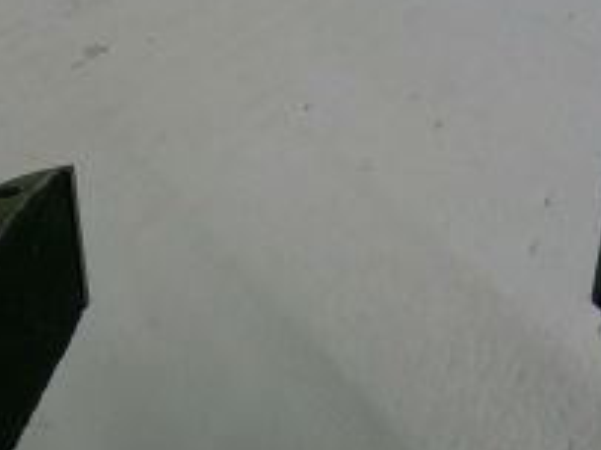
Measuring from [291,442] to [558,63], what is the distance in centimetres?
16.9

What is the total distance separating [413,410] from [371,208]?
0.06m

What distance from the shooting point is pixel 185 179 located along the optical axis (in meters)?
0.20

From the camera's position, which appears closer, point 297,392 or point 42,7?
point 297,392

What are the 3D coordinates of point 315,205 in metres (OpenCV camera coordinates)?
(0.004, -0.006, 0.192)

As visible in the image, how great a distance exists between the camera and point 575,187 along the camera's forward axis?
0.20 m

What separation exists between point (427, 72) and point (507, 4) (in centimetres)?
5.8

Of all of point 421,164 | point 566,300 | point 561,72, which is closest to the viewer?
point 566,300

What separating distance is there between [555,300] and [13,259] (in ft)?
0.47

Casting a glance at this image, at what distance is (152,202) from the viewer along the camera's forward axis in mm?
190

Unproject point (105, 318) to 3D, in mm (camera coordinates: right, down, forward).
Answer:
(-51, 24, 167)

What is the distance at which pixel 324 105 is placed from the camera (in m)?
0.22

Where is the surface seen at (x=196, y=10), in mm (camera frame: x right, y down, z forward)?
(-41, -85, 248)

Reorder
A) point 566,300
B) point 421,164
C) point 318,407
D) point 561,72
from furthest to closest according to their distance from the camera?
1. point 561,72
2. point 421,164
3. point 566,300
4. point 318,407

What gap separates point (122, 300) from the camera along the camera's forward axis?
0.17m

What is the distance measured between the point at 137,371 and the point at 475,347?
84mm

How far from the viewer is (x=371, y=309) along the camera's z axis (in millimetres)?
172

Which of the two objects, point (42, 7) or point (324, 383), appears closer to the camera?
point (324, 383)

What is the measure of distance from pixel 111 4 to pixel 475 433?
20.3 cm

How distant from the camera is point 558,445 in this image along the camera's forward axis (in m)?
0.15

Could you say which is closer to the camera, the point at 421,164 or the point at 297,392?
the point at 297,392

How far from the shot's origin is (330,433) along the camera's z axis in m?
0.15

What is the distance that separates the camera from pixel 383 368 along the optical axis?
0.534ft
